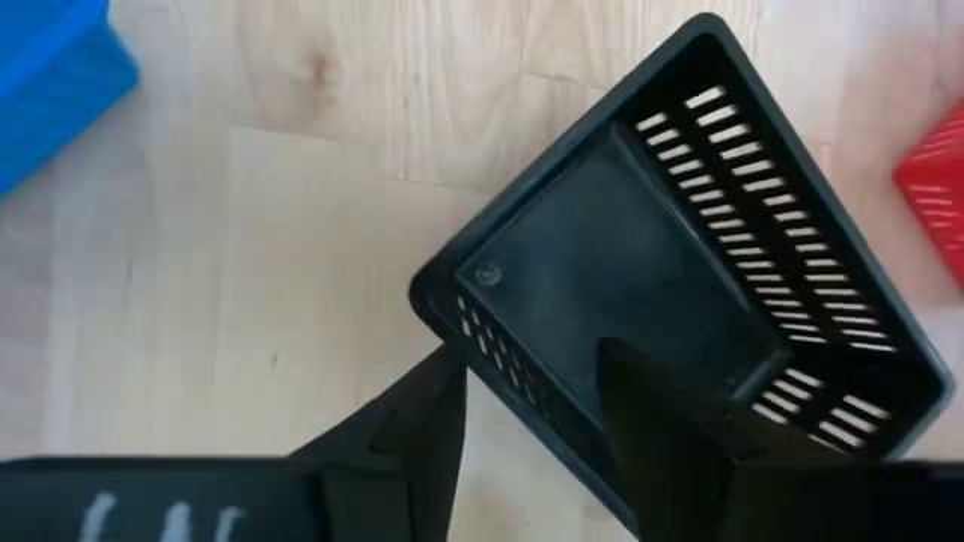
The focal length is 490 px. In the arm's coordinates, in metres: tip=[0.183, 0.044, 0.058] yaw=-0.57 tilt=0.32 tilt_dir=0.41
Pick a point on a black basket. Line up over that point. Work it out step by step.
Black basket: pixel (668, 240)
Spot straight below the gripper: (486, 310)
Gap right in the image ≈ 0.074 m
Gap up in the image ≈ 0.024 m
Image right, in the arm's axes = (cos(yaw), sin(yaw)) = (cos(-0.57), sin(-0.57)) = (0.842, -0.540)
Image up, in the arm's axes = (-sin(yaw), cos(yaw)) = (0.540, 0.842)
Move = gap right × image right + gap up × image up = 0.074 × (0.842, -0.540) + 0.024 × (0.540, 0.842) = (0.075, -0.020) m
Goal = tip + move = (0.183, 0.044) + (0.075, -0.020) = (0.258, 0.024) m
Length of the move = √(0.075² + (-0.020)²) = 0.078 m
Lined up before the move (within 0.02 m)? 0.078 ≥ 0.02, so no
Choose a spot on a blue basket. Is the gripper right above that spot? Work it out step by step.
Blue basket: pixel (68, 68)
Spot straight below the gripper: (486, 310)
Gap right in the image ≈ -0.098 m
Gap up in the image ≈ 0.062 m
Image right, in the arm's axes = (cos(yaw), sin(yaw)) = (cos(-0.57), sin(-0.57)) = (0.842, -0.540)
Image up, in the arm's axes = (-sin(yaw), cos(yaw)) = (0.540, 0.842)
Move = gap right × image right + gap up × image up = -0.098 × (0.842, -0.540) + 0.062 × (0.540, 0.842) = (-0.049, 0.105) m
Goal = tip + move = (0.183, 0.044) + (-0.049, 0.105) = (0.134, 0.149) m
Length of the move = √((-0.049)² + 0.105²) = 0.116 m
Lined up (within 0.02 m)? 0.116 ≥ 0.02, so no
